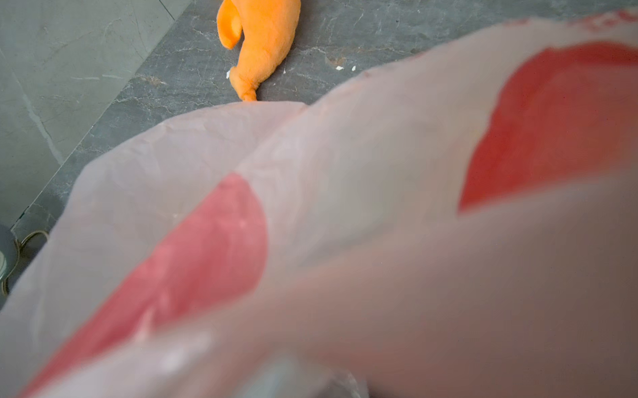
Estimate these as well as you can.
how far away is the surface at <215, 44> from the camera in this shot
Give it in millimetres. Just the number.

278

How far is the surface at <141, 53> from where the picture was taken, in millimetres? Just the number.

364

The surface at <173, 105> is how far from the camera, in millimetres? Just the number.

265

